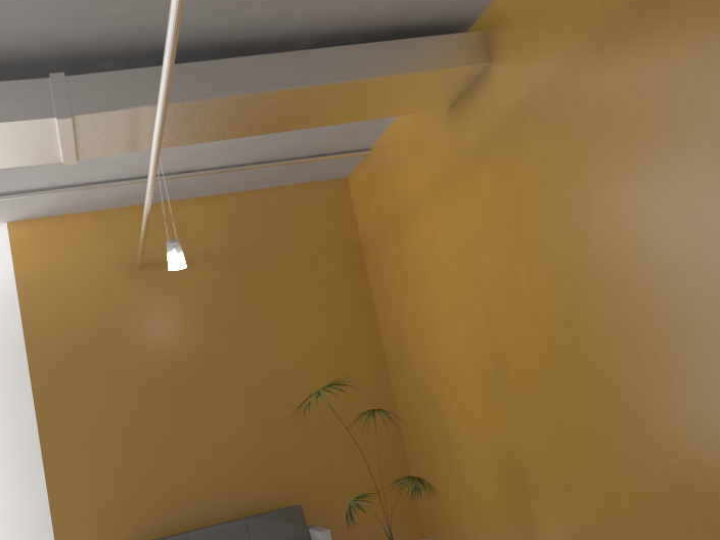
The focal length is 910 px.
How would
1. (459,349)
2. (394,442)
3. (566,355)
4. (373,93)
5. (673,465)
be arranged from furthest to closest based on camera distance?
1. (394,442)
2. (459,349)
3. (373,93)
4. (566,355)
5. (673,465)

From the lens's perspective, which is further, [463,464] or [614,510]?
[463,464]

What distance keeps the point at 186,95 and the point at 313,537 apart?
17.5 ft

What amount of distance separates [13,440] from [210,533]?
252 cm

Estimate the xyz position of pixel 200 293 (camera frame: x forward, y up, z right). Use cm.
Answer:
(1067, -27, -186)

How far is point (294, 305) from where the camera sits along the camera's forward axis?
10932mm

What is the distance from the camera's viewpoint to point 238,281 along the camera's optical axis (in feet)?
35.5

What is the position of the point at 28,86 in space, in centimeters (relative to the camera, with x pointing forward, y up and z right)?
(625, 126, -228)

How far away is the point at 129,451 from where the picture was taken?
10.1 meters

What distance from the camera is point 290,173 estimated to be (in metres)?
10.7

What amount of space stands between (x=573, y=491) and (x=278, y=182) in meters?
5.50

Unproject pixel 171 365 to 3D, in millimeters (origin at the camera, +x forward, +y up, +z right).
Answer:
(10412, -1090, -2152)

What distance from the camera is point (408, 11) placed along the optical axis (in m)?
6.92

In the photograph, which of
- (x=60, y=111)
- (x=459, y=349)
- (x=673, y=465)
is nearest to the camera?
(x=673, y=465)

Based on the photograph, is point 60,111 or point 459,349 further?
point 459,349

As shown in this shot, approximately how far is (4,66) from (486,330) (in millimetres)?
4500

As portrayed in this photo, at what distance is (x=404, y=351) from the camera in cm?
1039

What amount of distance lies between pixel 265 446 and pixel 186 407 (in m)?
1.01

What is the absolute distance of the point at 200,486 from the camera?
1023 centimetres

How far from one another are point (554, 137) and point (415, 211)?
300 cm

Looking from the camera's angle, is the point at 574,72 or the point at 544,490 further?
the point at 544,490

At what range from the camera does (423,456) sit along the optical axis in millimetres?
10330

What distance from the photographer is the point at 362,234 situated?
1120 centimetres
